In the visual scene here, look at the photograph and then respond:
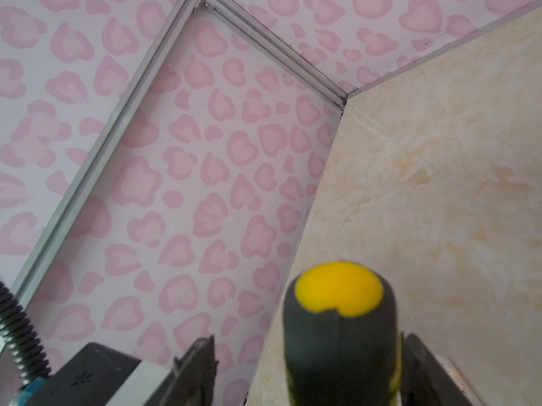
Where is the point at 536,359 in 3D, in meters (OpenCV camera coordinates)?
(0.220, 0.121, 0.248)

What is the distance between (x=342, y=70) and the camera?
2.274 feet

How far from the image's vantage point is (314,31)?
0.624 metres

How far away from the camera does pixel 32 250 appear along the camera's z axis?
51.1cm

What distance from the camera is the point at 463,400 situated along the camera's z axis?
68 millimetres

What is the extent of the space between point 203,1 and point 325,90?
1.066 ft

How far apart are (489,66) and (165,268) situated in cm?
62.2

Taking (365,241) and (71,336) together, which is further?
(71,336)

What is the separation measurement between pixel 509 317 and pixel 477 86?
0.940 feet

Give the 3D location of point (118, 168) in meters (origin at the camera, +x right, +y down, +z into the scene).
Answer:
(-0.272, -0.062, 0.594)

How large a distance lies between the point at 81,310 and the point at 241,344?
299 mm

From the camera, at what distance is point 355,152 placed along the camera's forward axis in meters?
0.598

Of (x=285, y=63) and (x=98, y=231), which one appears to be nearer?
(x=98, y=231)

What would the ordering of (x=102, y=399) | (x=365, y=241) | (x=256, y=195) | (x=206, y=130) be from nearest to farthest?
(x=102, y=399), (x=365, y=241), (x=206, y=130), (x=256, y=195)

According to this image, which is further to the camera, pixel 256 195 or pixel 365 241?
pixel 256 195

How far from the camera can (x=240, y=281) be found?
68.6cm

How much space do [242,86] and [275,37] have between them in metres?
0.129

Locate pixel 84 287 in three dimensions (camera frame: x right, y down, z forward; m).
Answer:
(-0.311, 0.130, 0.574)

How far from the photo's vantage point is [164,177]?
2.055 feet

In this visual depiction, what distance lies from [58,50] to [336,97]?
56.5 centimetres

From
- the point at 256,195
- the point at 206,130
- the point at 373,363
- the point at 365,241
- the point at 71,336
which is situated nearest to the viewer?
the point at 373,363

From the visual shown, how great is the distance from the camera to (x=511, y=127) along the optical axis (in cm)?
33.4

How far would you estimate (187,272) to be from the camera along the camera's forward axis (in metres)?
0.643
